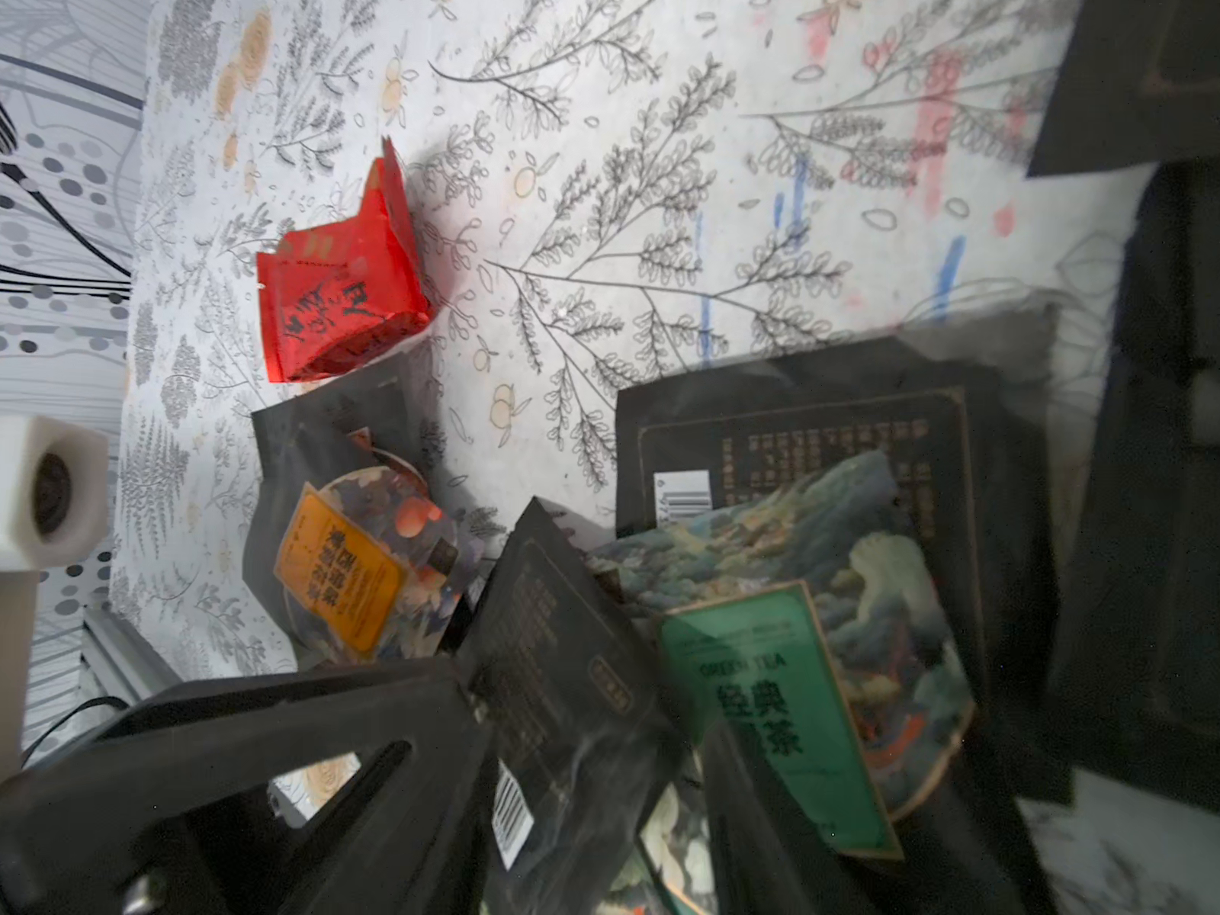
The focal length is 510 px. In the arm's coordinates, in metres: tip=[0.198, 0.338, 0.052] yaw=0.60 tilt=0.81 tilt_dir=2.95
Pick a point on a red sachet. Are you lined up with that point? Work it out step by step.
Red sachet: at (345, 303)
Spot straight below the gripper: (669, 707)
Error right in the picture ≈ -0.119 m
Error up in the picture ≈ 0.106 m
Picture right, in the arm's axes = (cos(yaw), sin(yaw)) = (cos(0.60), sin(0.60)) = (0.825, 0.565)
Picture up, in the arm's axes = (-sin(yaw), cos(yaw)) = (-0.565, 0.825)
Move = error right × picture right + error up × picture up = -0.119 × (0.825, 0.565) + 0.106 × (-0.565, 0.825) = (-0.158, 0.020) m
New position = tip + move = (0.198, 0.338) + (-0.158, 0.020) = (0.040, 0.358) m
Distance to move = √((-0.158)² + 0.020²) = 0.159 m
Lined up (within 0.02 m)? 0.159 ≥ 0.02, so no
